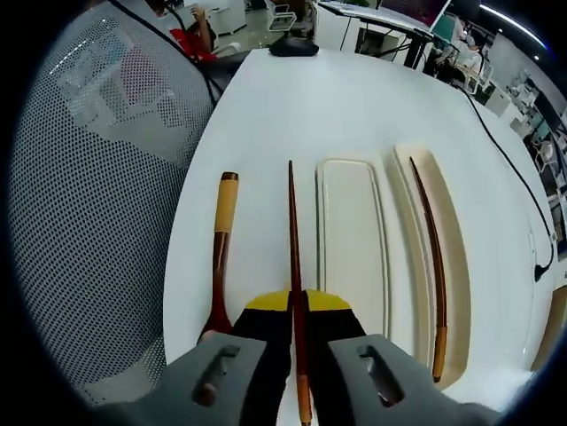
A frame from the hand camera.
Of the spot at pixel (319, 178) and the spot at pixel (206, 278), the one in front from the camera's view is the spot at pixel (206, 278).
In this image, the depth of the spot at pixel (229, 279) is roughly 4.9 inches.
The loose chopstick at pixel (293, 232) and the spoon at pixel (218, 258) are 2.3 inches apart.
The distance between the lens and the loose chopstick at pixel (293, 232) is 5.5 inches.
